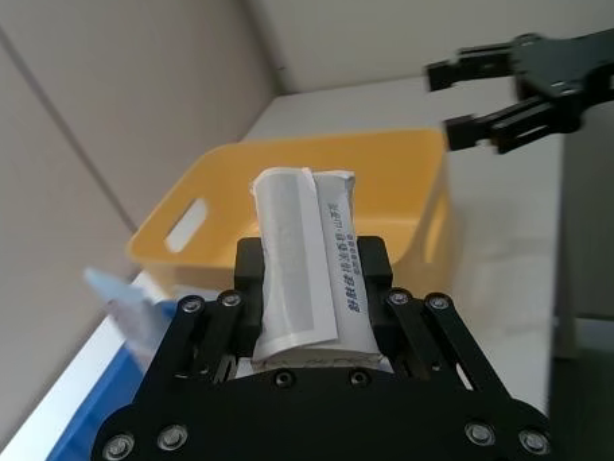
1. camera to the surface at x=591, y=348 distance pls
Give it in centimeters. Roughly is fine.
127 cm.
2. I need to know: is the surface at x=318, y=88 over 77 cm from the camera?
Yes.
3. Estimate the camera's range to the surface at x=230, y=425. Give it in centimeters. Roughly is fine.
11 cm.
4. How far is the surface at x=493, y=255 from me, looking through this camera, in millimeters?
580 mm.
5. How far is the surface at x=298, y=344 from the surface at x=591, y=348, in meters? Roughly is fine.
1.34 m.
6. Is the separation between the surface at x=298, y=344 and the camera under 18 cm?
Yes.
